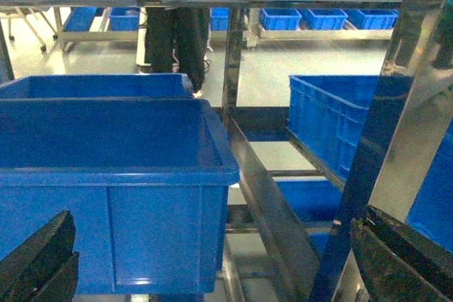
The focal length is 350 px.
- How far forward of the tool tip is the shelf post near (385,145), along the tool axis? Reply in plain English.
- It's 13.5 cm.
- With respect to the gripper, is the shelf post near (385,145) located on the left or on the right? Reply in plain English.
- Right, judging by the image.
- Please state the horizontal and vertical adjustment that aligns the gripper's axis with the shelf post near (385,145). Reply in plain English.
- Move 13.4 cm right and 6.2 cm down.
